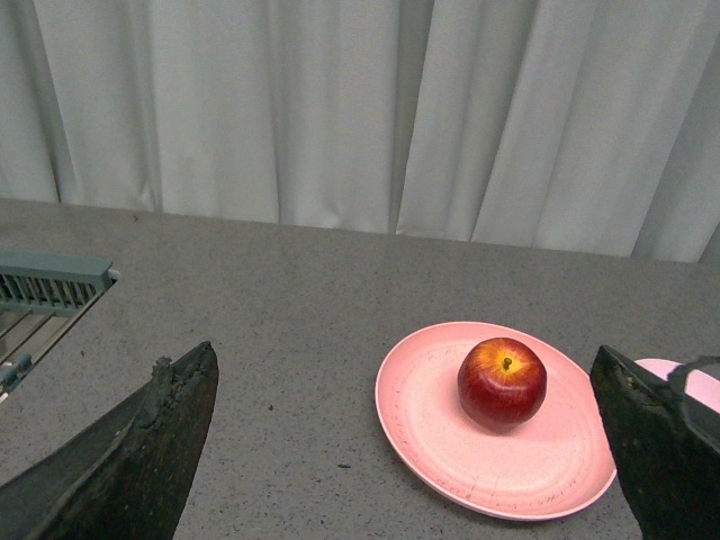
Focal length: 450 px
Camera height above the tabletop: 35.5 centimetres
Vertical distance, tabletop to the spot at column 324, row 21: 30.9 centimetres
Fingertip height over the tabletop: 28.4 centimetres
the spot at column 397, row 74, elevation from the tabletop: 24.8 centimetres
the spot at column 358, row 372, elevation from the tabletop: 0.0 centimetres
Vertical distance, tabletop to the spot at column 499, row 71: 26.4 centimetres
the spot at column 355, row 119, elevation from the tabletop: 18.5 centimetres
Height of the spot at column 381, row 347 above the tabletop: 0.0 centimetres
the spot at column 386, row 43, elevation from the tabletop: 28.8 centimetres
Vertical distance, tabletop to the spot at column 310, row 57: 26.3 centimetres
